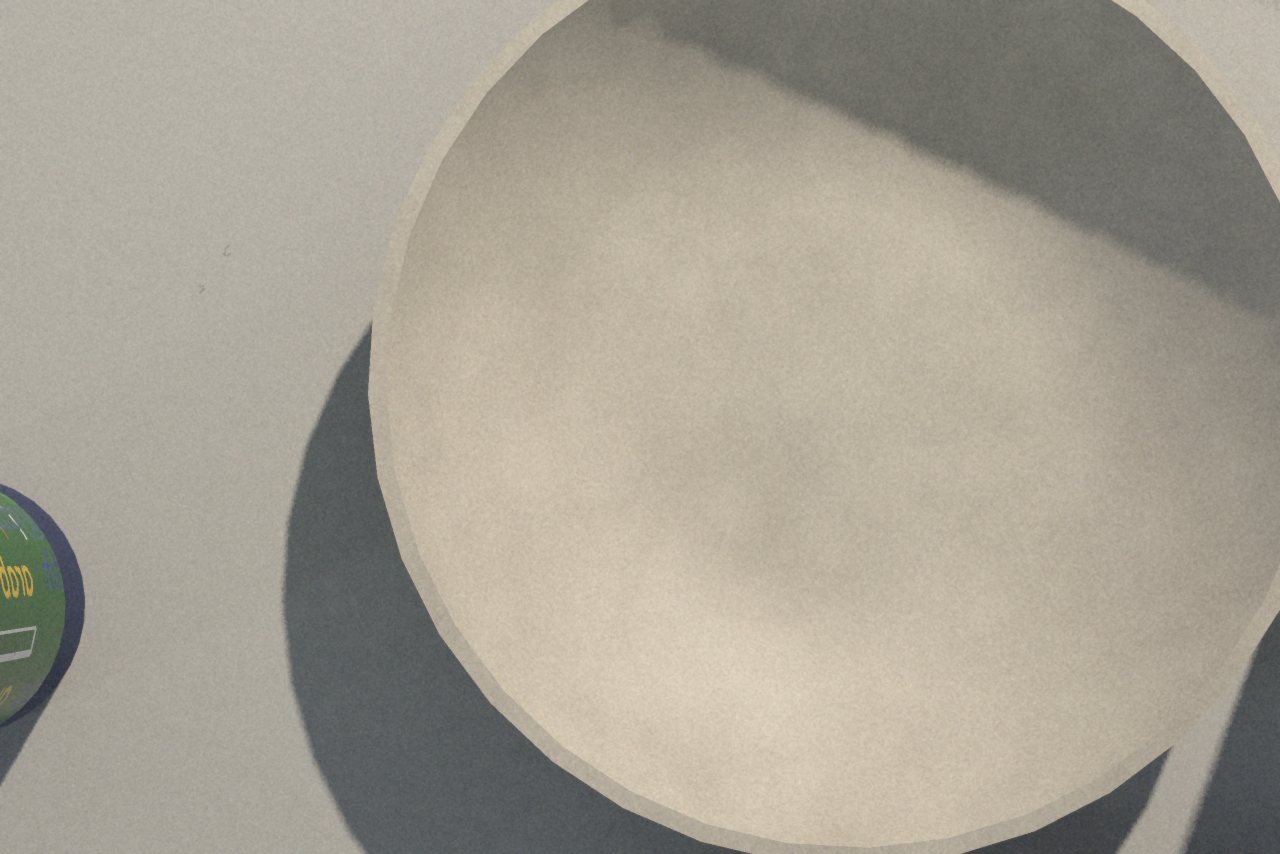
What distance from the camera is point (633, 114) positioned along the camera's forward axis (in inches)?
16.19

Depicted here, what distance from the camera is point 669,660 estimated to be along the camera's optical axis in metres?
0.410

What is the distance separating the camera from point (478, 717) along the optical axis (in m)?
0.422

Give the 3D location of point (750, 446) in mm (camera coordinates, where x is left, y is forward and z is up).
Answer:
(-20, 420, -4)

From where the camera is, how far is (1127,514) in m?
0.412

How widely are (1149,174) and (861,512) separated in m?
0.078

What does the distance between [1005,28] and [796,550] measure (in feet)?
0.324

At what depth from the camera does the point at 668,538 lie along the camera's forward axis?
419 millimetres

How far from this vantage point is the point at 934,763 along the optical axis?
0.400m

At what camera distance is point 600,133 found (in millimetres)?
410

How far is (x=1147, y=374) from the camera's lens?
0.413 meters

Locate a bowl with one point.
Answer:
(840, 406)

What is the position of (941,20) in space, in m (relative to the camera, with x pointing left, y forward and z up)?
(-0.052, 0.406, 0.071)

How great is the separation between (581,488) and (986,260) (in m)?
0.084

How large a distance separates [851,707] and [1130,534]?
58mm
